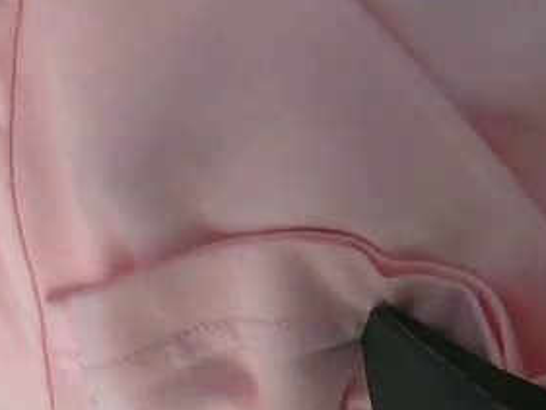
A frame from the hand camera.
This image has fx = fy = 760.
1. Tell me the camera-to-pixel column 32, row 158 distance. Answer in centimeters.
Maybe 16.6 cm.
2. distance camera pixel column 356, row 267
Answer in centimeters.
The camera is 13.8 cm from pixel column 356, row 267.
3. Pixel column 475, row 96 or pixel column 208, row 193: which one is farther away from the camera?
Pixel column 208, row 193, it's more distant.
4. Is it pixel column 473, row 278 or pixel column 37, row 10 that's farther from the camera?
The farther one is pixel column 37, row 10.
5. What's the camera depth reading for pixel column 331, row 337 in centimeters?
That's 14.4 cm.
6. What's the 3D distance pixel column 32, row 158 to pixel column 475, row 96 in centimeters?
Looks like 9.4 cm.
